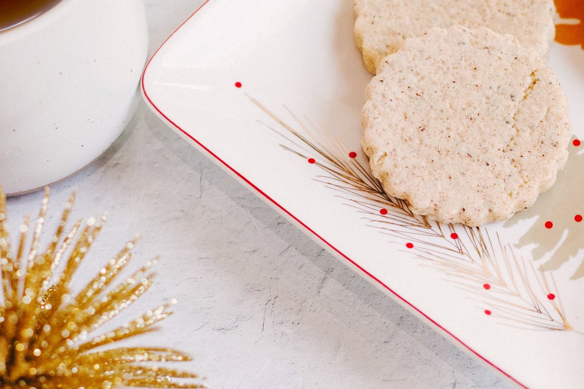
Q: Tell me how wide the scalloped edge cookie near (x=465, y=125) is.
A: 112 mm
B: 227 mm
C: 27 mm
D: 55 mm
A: D
